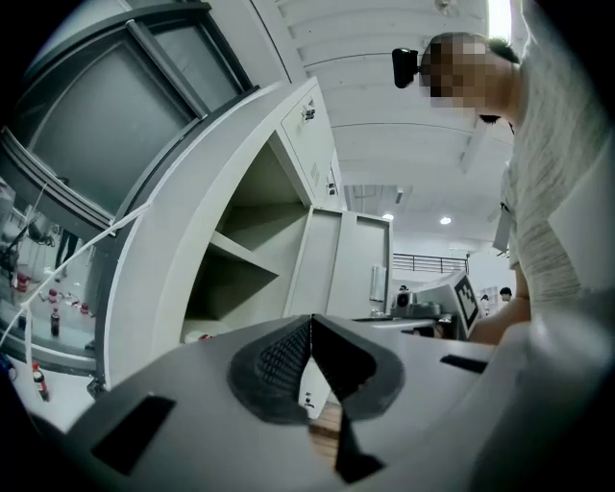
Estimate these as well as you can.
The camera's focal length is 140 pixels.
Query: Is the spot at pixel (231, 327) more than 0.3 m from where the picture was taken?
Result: Yes
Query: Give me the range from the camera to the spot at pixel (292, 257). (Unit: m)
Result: Roughly 0.381 m.
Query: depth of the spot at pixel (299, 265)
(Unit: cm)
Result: 36.7 cm from the camera.
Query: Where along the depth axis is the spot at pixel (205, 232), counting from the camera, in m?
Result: The spot at pixel (205, 232) sits about 0.135 m away.
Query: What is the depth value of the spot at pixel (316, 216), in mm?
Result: Estimated at 412 mm.
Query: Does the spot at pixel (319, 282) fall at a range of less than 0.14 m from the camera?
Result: No
